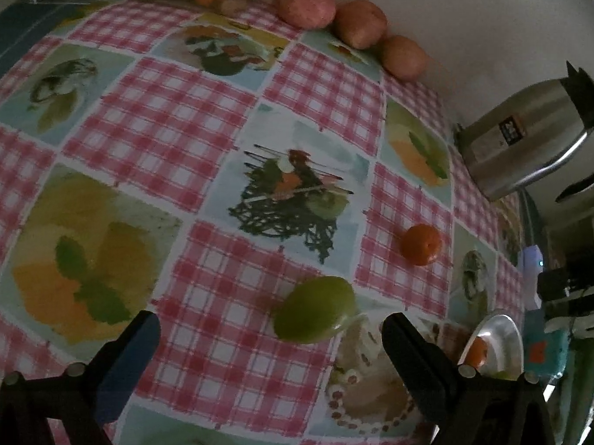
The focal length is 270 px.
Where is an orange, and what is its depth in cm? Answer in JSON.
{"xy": [476, 357], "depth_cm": 18.5}
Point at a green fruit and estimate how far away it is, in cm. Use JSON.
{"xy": [321, 306], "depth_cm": 14.7}
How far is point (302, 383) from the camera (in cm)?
16.2
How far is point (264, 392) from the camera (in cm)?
15.3
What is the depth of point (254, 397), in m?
0.150
